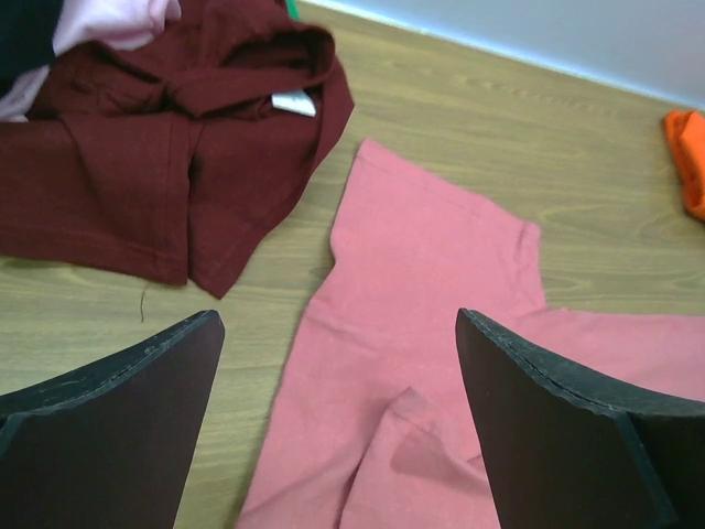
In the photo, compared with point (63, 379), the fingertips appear higher.
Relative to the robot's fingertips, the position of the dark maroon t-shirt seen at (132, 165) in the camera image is higher.
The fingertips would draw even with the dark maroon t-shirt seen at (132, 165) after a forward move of 0.111 m.
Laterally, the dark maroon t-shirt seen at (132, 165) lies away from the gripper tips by 0.116 m to the left.
